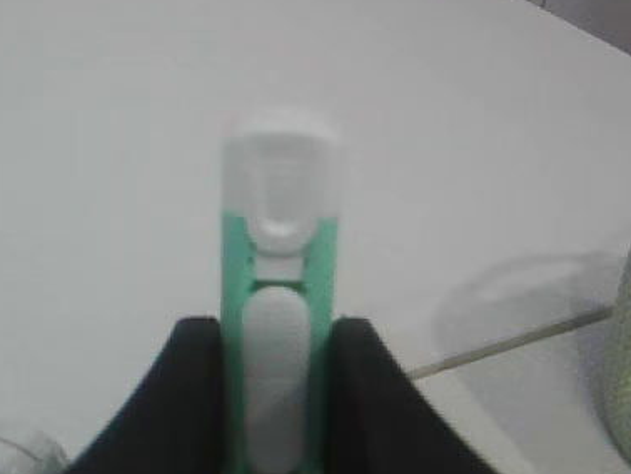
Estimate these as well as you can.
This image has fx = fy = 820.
Q1. In terms of distance from the camera, by what margin does the spot at pixel 484,186 exceed the spot at pixel 7,314? Use cm. Roughly is fine.
A1. 15cm

Q2. The spot at pixel 272,292 is how far from the spot at pixel 7,314? Use cm. Roughly is fine.
A2. 26cm

Q3. Distance of the spot at pixel 353,473 from the lens? Use cm. Roughly is fine.
A3. 10cm

Q4. If you stretched a string from the spot at pixel 484,186 straight to the spot at pixel 32,302, how long would it be? Use cm. Roughly is fine.
A4. 26cm

Q5. How do the spot at pixel 32,302 and the spot at pixel 24,151 compare, which is closer to the camera?
A5. the spot at pixel 32,302

Q6. How do the spot at pixel 22,252 and the spot at pixel 272,292 compare, which is closer to the camera?
A6. the spot at pixel 272,292

